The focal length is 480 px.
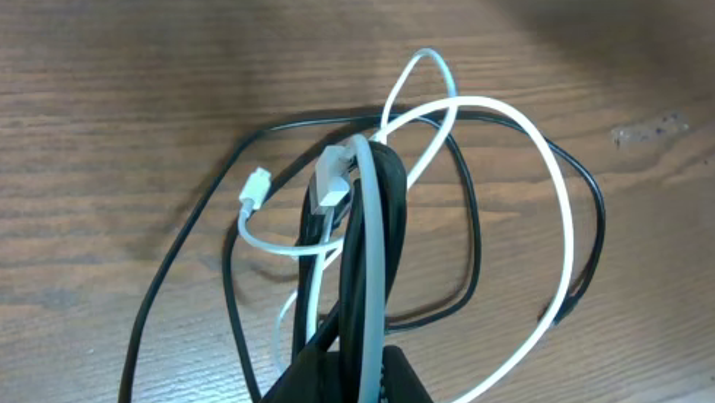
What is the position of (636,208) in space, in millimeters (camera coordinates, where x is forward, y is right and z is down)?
(364, 215, 5)

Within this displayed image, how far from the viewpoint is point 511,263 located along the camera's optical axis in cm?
32.4

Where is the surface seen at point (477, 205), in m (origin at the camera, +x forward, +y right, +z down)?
(0.319, 0.081, 0.003)

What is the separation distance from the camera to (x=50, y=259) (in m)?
0.237

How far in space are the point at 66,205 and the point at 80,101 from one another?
0.181 ft

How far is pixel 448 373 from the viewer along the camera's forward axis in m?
0.302

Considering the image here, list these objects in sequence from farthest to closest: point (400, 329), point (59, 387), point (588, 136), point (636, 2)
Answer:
point (636, 2) → point (588, 136) → point (400, 329) → point (59, 387)

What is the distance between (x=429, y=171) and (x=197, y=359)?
0.179m

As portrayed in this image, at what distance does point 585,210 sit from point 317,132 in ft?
0.678

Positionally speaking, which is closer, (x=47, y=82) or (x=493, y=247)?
(x=47, y=82)

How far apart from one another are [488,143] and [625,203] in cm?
12.6

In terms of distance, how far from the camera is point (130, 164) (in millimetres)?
253

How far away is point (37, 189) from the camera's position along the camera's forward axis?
23.8 centimetres

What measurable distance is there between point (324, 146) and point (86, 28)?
14.4cm

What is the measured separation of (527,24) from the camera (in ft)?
1.138

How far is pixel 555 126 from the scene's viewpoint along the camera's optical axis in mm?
346

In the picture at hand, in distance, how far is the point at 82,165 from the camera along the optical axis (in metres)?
0.246

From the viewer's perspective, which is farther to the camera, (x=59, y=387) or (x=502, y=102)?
(x=502, y=102)

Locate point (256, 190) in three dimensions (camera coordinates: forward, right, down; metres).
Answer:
(0.271, -0.058, -0.006)

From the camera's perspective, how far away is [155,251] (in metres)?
0.253

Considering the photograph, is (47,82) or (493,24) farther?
(493,24)

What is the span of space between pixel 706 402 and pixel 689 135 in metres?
0.213

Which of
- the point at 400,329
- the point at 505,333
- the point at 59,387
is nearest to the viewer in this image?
the point at 59,387
